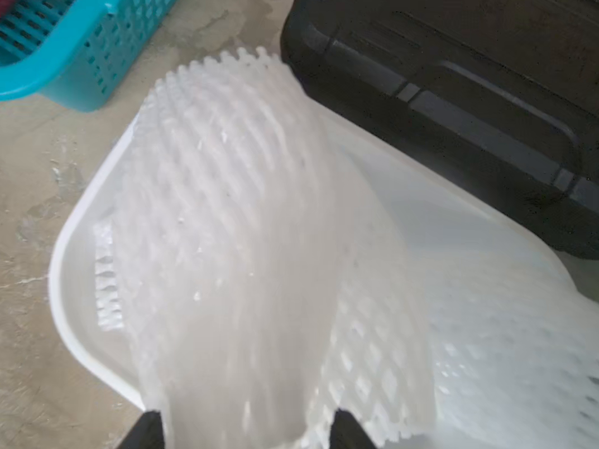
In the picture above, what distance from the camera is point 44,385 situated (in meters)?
0.215

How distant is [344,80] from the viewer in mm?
214

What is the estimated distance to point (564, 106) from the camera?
0.714ft

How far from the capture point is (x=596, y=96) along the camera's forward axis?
22.1cm

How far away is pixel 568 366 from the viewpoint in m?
0.153

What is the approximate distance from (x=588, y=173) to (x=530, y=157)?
2.8 cm

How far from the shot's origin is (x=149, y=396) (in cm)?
10.0

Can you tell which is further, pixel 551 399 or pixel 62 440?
pixel 62 440

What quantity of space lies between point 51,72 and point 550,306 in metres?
0.217

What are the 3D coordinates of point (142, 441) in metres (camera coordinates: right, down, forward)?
(-0.034, 0.044, 0.077)

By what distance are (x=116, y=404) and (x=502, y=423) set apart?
204 mm

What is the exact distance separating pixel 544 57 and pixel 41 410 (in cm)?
34.4

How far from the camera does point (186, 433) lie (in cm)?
9.3

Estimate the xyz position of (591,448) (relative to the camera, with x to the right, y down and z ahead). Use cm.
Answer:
(10.3, 7.5, 15.5)

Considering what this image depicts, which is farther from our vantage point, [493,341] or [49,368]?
[49,368]

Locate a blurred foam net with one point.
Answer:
(234, 234)

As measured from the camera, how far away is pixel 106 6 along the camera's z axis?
15.0 centimetres

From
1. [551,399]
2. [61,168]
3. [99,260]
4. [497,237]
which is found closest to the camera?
[551,399]
